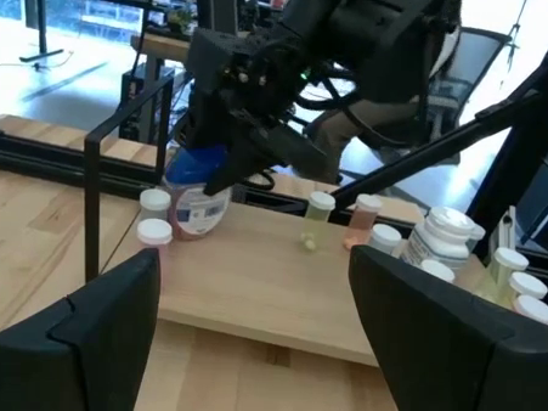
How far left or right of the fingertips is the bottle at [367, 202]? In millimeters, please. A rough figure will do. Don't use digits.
One hundred forty-five millimetres right
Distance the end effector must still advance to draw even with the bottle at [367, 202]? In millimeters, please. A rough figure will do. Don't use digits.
Two hundred ninety-one millimetres
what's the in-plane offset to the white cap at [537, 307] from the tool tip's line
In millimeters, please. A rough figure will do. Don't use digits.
Two hundred thirty-five millimetres right and one hundred twenty-eight millimetres down
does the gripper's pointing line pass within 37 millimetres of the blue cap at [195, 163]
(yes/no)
No
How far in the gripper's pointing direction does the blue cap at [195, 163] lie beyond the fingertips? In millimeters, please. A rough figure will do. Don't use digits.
Two hundred fifty-five millimetres
